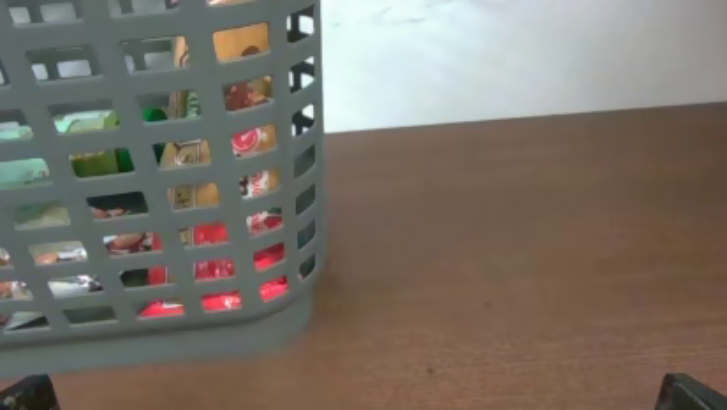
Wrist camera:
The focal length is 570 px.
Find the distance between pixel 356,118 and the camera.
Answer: 619mm
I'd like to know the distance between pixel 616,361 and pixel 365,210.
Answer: 229mm
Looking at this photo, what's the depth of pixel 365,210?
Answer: 482mm
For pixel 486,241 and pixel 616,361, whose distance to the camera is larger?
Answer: pixel 486,241
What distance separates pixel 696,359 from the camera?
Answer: 319mm
